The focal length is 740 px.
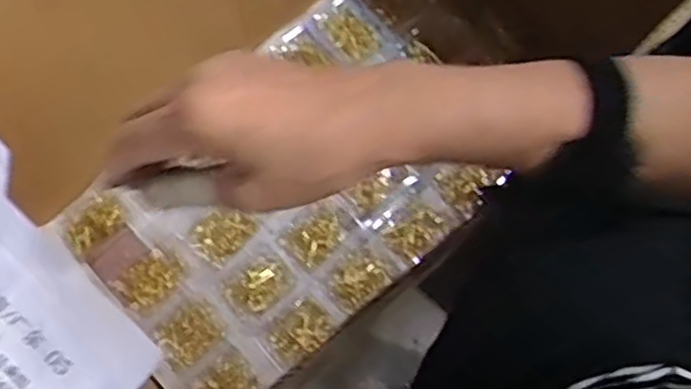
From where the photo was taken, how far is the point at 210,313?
2.532ft

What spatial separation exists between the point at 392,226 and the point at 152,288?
0.883ft

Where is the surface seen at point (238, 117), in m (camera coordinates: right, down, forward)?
(-0.043, -0.031, 0.298)

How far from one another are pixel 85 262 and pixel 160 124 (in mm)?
530

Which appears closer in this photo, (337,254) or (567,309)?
(567,309)

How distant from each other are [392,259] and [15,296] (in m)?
0.463

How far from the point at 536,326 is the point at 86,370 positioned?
40.2cm

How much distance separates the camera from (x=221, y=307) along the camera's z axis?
77.4 centimetres

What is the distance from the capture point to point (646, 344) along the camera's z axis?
619 mm

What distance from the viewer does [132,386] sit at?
0.429 m

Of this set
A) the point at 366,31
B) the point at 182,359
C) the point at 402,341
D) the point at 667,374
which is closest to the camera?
the point at 667,374

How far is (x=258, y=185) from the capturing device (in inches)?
12.29

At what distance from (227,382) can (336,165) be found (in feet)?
1.612

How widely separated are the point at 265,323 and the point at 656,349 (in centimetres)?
36.6

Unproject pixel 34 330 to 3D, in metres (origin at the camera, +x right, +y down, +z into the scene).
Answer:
(-0.177, 0.078, 0.411)

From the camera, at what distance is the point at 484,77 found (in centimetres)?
32.7

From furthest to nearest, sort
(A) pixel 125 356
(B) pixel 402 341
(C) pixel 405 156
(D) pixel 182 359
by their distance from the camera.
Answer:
(B) pixel 402 341 > (D) pixel 182 359 > (A) pixel 125 356 > (C) pixel 405 156

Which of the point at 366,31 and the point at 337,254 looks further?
the point at 366,31

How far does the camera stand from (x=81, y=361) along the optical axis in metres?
0.418

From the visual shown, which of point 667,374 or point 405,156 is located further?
point 667,374

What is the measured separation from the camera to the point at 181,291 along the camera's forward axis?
774 millimetres

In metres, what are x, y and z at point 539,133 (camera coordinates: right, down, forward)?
(0.083, -0.026, 0.327)

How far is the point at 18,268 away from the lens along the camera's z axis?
41.3cm
